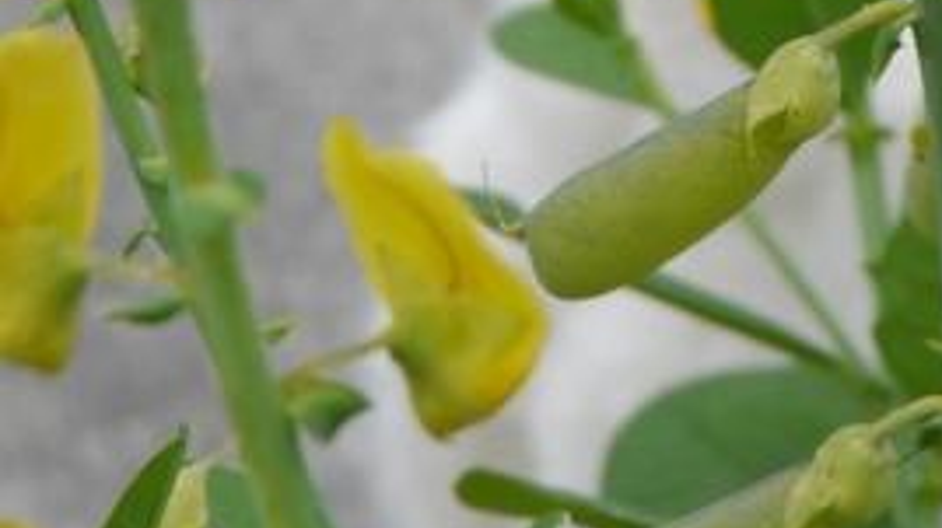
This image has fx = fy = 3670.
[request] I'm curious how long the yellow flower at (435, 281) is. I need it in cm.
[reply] 3.1cm.
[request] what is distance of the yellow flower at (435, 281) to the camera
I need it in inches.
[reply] 13.5in.
